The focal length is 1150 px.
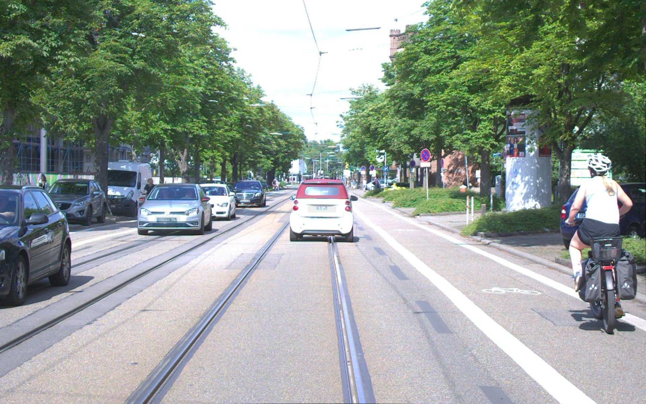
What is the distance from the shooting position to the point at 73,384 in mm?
8418

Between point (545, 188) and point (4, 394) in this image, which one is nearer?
point (4, 394)

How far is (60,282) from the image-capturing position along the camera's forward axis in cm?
1668

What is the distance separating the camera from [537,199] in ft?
127

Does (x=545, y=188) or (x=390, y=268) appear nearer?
(x=390, y=268)

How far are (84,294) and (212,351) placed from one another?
5.36m

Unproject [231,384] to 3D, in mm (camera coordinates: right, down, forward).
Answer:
(-662, 1381, 8586)

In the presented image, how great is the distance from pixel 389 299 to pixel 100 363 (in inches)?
233

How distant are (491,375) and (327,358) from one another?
4.71ft

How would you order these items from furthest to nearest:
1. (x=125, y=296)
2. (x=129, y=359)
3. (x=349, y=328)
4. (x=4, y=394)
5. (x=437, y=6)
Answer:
(x=437, y=6) → (x=125, y=296) → (x=349, y=328) → (x=129, y=359) → (x=4, y=394)

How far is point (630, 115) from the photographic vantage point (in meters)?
38.4

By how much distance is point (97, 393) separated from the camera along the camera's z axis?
8.20 metres

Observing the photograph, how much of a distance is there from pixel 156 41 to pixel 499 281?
28.6 meters

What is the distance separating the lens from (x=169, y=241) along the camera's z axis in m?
27.8

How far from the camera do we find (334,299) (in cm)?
1471

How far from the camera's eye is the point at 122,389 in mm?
8291

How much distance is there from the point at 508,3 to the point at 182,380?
16.9 m

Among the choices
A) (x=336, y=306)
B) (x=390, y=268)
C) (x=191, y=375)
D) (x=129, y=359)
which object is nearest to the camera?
(x=191, y=375)

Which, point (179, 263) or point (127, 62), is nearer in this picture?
point (179, 263)

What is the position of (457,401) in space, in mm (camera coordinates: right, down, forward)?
(961, 1418, 8099)

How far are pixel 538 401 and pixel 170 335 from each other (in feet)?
13.9

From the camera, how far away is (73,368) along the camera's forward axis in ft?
30.1

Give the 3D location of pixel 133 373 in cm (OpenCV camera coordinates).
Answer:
(-145, 136, 896)
